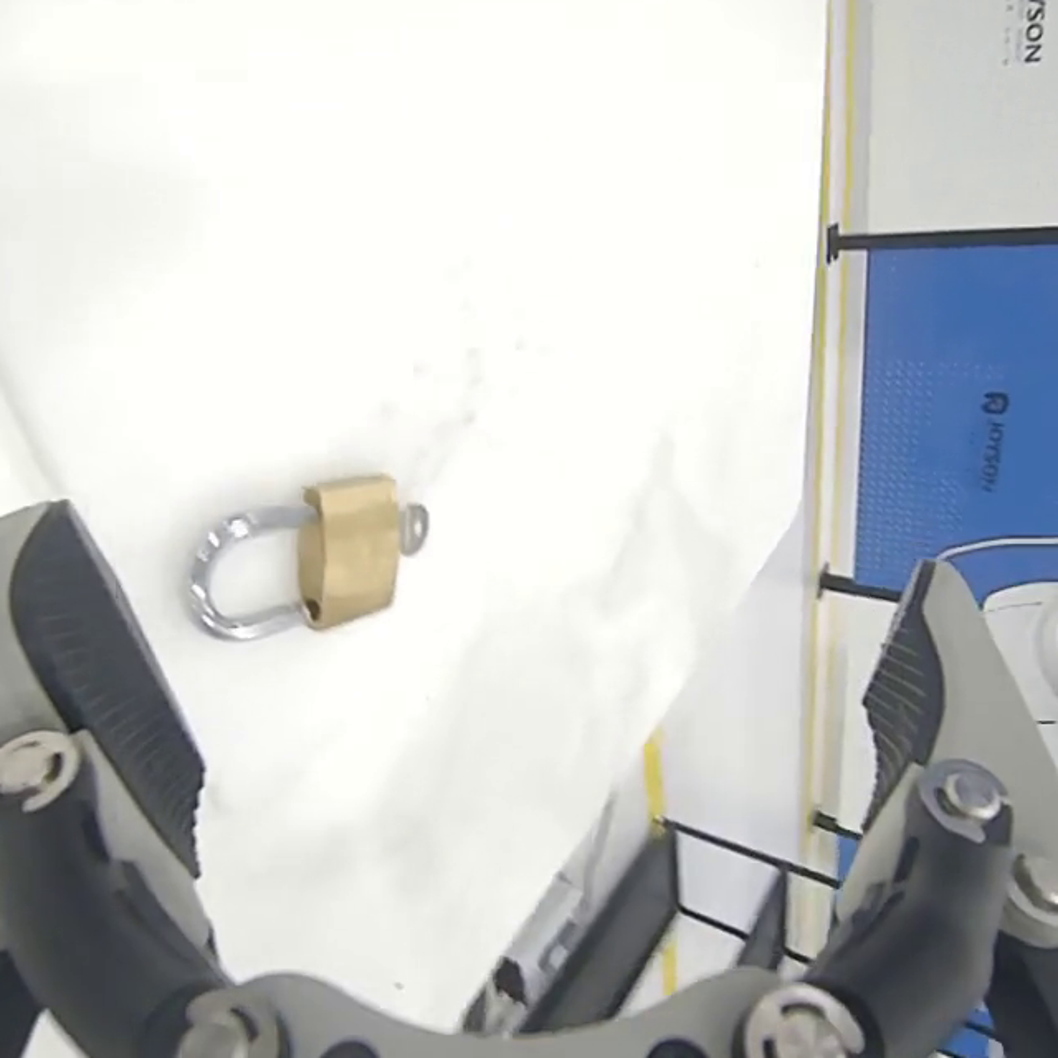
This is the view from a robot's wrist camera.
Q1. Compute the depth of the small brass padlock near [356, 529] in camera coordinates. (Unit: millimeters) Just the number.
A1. 248

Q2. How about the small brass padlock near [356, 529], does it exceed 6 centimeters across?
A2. No.

